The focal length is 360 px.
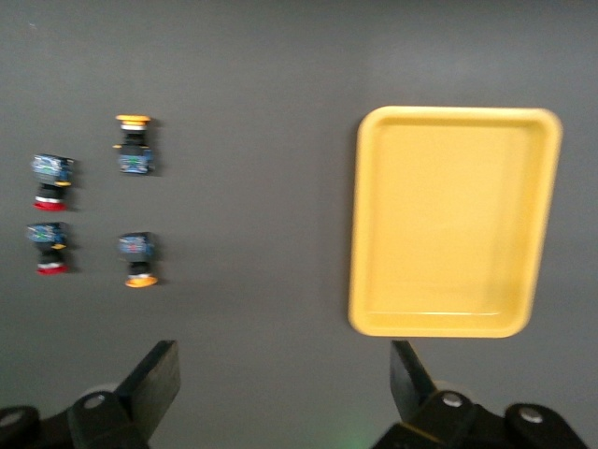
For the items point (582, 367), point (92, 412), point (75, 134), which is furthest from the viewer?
point (582, 367)

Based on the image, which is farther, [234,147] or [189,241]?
[189,241]

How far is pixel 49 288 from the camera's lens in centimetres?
57.4

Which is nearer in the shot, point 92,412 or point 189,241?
point 92,412

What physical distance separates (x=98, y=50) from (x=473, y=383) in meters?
0.76

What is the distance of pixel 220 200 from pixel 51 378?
436 millimetres

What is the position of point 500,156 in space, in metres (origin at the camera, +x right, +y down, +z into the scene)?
(0.278, -0.097, 0.503)

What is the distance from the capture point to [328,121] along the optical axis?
1.640ft

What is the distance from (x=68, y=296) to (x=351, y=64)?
1.833 ft

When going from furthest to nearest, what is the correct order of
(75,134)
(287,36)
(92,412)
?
(75,134), (287,36), (92,412)

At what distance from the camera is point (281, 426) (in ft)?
2.05

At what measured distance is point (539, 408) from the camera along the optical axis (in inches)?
3.81

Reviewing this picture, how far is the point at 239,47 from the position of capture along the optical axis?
0.48m

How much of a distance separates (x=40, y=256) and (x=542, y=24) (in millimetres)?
767

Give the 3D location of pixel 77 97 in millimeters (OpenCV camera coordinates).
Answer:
(-315, -180, 502)

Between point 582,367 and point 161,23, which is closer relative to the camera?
point 161,23

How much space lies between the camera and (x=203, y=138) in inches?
20.14

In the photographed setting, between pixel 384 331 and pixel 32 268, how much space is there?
0.56 metres

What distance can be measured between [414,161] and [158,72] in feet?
1.23

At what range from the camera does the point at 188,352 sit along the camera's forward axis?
1.950 feet

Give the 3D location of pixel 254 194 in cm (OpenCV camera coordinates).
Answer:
(-6.9, -4.6, 52.8)

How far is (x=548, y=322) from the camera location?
1.854 ft

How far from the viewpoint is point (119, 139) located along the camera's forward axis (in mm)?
516
